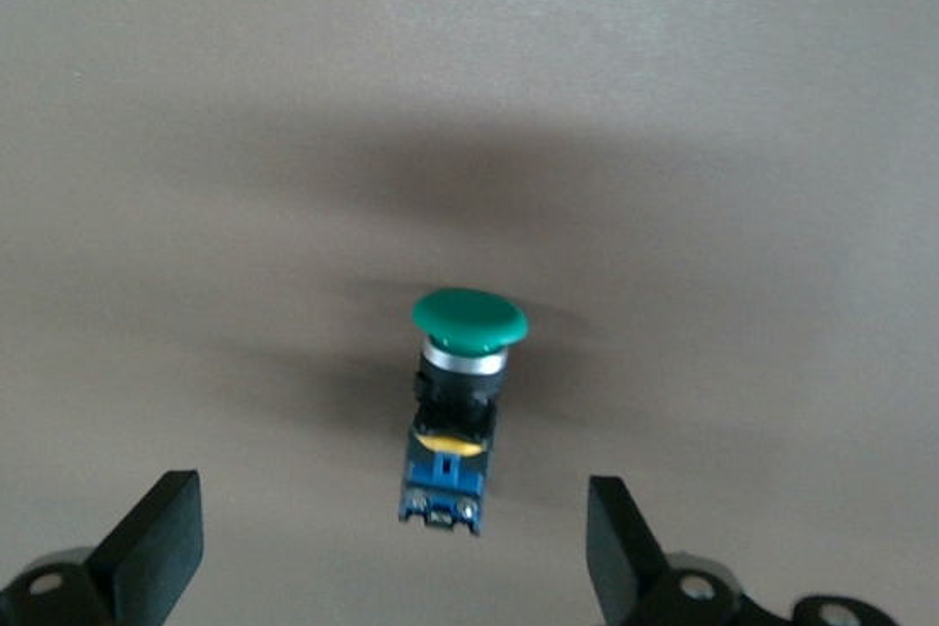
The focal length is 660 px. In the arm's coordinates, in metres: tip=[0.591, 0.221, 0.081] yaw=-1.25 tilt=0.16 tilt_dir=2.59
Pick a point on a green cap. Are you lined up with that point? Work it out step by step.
Green cap: at (467, 321)
Going straight down, the gripper lands at: (429, 396)
Gap right in the picture ~ 0.013 m
Gap up in the picture ~ 0.025 m
Picture right, in the arm's axes = (cos(yaw), sin(yaw)) = (cos(-1.25), sin(-1.25)) = (0.315, -0.949)
Picture up, in the arm's axes = (-sin(yaw), cos(yaw)) = (0.949, 0.315)
Move = gap right * picture right + gap up * picture up = 0.013 * (0.315, -0.949) + 0.025 * (0.949, 0.315) = (0.028, -0.004) m
Target = tip + move = (0.591, 0.221) + (0.028, -0.004) = (0.619, 0.217) m
Length of the move = sqrt(0.028**2 + (-0.004)**2) = 0.028 m
Lined up (within 0.02 m)? 0.028 >= 0.02, so no
